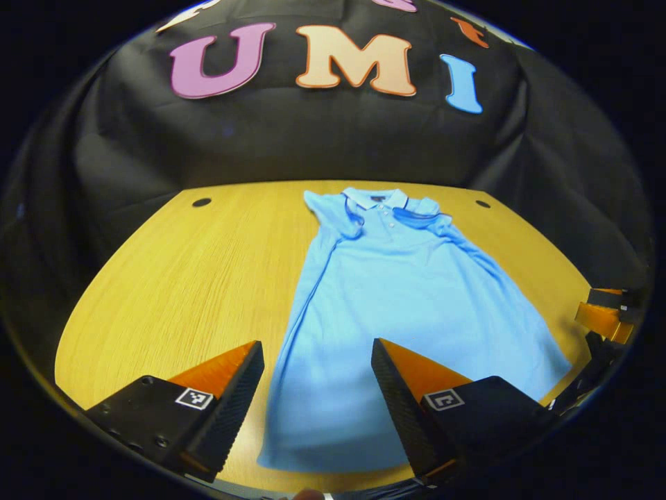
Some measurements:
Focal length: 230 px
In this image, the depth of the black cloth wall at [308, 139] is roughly 52 cm.
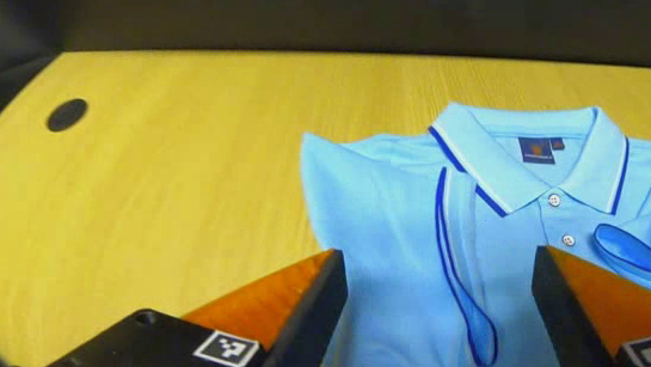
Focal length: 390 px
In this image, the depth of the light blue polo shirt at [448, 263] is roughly 19 cm.
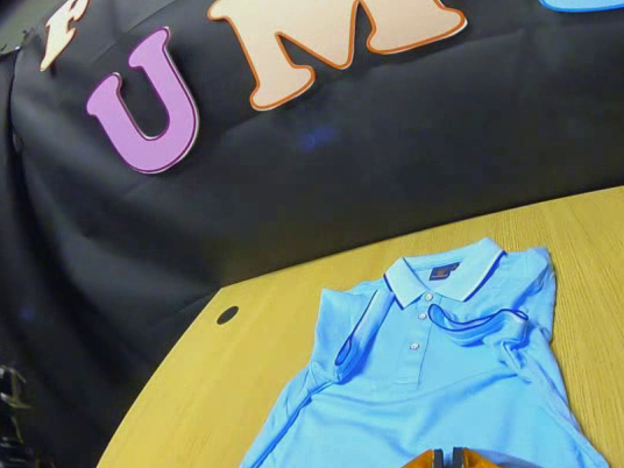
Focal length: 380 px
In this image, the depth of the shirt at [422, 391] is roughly 29 cm.
